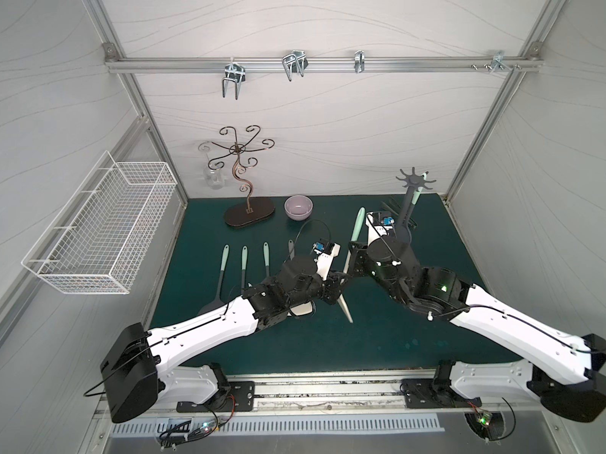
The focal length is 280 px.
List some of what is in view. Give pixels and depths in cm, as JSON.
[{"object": "white wire basket", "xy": [98, 239], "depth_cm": 69.5}, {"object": "pink bowl", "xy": [298, 208], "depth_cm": 114.3}, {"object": "brown wire mug tree", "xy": [254, 212], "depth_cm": 115.9}, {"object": "small metal hook", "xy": [359, 64], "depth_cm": 79.5}, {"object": "metal bracket hook", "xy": [497, 62], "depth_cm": 78.6}]
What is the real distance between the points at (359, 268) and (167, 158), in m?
0.89
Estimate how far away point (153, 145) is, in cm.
102.0
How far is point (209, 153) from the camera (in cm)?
93.9
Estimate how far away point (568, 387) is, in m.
0.41
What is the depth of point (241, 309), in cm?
52.7
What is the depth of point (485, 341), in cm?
46.3
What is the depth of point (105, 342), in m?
0.77
